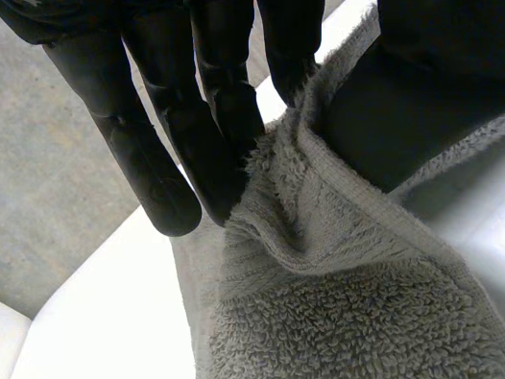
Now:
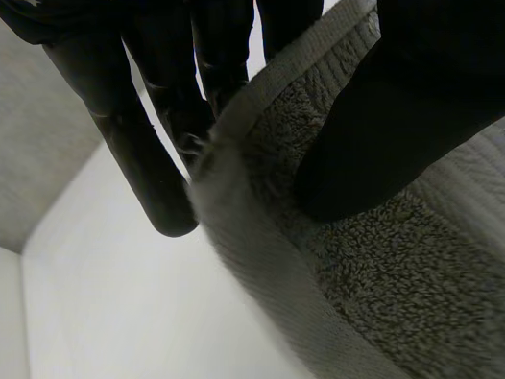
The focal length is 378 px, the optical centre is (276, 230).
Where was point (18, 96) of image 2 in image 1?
[58, 162]
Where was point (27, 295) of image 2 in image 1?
[17, 369]
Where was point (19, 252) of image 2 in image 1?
[31, 318]
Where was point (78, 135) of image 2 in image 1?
[109, 203]
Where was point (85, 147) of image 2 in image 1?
[116, 215]
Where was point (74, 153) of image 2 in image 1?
[103, 221]
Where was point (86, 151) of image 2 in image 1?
[117, 220]
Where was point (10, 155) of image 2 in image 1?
[40, 218]
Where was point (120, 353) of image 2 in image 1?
out of view
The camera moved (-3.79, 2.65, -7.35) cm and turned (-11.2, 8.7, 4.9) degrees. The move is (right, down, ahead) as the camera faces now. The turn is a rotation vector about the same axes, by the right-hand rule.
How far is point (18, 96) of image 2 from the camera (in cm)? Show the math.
Match in image 1: (58, 162)
Lens distortion: small
Without the rotation = (58, 162) rotated by (11.2, -8.7, -4.9) degrees = (-52, 95)
Disparity in x = -52 − 18 = -70 px
Pixels from centre = -52 − 276 = -328 px
Depth = (focal length × move right − pixels from centre × move ahead) ÷ disparity = (378 × (-3.79) − (-328) × (-7.35)) ÷ (-70) = (-1432.62 − 2410.8) ÷ (-70) = -3843.42 ÷ (-70) = 54.9 cm
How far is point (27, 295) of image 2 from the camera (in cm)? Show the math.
Match in image 1: (17, 369)
Lens distortion: small
Without the rotation = (17, 369) rotated by (11.2, -8.7, -4.9) degrees = (-47, 326)
Disparity in x = -47 − 27 = -74 px
Pixels from centre = -47 − 276 = -323 px
Depth = (focal length × move right − pixels from centre × move ahead) ÷ disparity = (378 × (-3.79) − (-323) × (-7.35)) ÷ (-74) = (-1432.62 − 2374.05) ÷ (-74) = -3806.67 ÷ (-74) = 51.4 cm
